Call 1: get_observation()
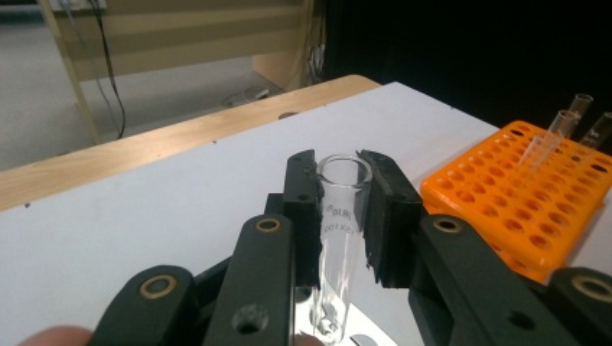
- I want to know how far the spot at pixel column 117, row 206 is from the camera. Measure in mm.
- About 309 millimeters.
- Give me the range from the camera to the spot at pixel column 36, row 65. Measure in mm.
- About 2175 millimeters.
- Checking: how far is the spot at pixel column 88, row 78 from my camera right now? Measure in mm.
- About 1286 millimeters.
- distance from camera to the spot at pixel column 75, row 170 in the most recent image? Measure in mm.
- About 372 millimeters.
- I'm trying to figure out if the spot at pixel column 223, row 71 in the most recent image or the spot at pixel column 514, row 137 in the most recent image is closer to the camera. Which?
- The spot at pixel column 514, row 137 in the most recent image.
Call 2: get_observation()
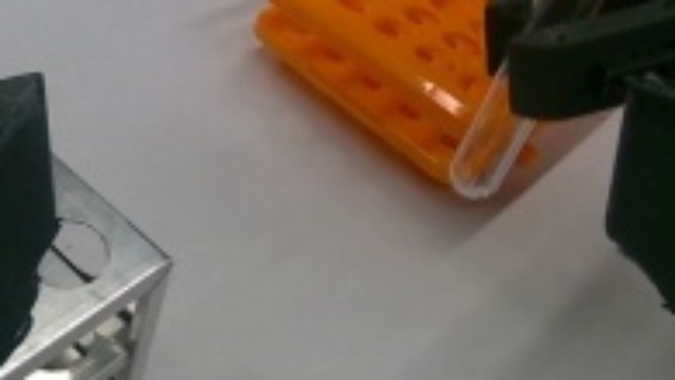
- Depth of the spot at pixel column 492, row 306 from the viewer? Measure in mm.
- About 293 millimeters.
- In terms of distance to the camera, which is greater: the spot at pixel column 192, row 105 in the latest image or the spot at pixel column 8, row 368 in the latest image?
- The spot at pixel column 192, row 105 in the latest image.
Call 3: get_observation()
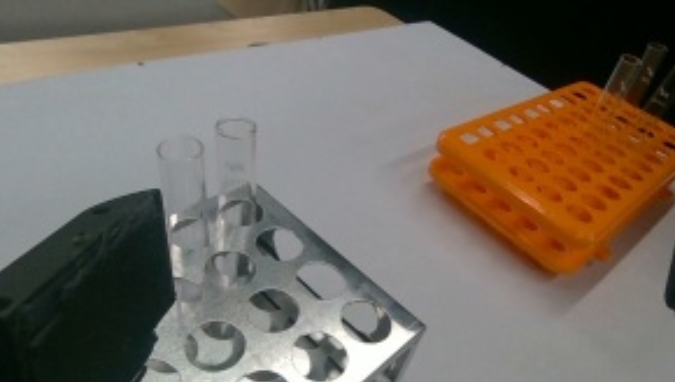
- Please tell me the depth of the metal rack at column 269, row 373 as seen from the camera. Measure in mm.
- About 158 millimeters.
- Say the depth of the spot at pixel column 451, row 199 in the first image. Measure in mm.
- About 287 millimeters.
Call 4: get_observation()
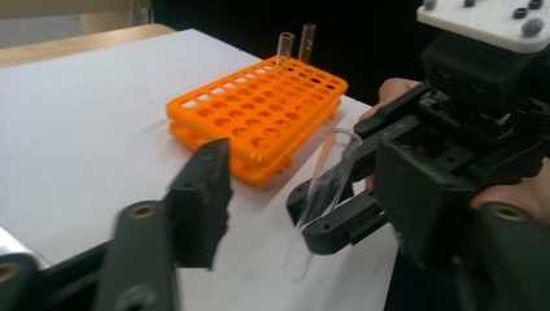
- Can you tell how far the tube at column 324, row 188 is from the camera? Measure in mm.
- About 132 millimeters.
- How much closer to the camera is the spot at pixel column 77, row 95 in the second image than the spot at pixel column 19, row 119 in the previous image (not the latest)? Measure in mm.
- 47 millimeters.
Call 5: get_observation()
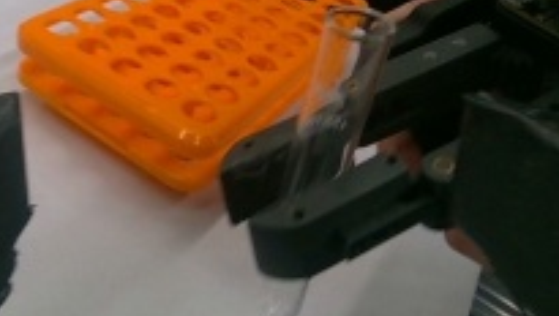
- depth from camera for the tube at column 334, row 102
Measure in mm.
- About 136 millimeters.
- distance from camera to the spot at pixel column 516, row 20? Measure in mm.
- About 173 millimeters.
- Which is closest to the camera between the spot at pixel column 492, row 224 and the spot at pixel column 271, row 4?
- The spot at pixel column 492, row 224.
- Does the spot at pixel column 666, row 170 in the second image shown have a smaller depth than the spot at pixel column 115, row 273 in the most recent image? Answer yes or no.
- Yes.
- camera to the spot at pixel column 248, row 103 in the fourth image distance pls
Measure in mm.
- About 315 millimeters.
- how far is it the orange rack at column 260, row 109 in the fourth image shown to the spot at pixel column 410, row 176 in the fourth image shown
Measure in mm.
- About 242 millimeters.
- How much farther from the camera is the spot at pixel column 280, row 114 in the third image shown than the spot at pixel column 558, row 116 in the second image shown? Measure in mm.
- 224 millimeters.
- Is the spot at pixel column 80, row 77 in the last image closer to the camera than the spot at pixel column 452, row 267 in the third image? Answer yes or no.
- Yes.
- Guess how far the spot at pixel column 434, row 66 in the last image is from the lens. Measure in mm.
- About 170 millimeters.
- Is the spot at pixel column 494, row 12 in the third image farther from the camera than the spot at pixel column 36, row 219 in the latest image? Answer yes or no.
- Yes.
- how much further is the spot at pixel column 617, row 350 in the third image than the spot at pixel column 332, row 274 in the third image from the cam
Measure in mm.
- About 77 millimeters.
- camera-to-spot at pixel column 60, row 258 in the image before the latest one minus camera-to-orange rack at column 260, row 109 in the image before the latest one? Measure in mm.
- About -112 millimeters.
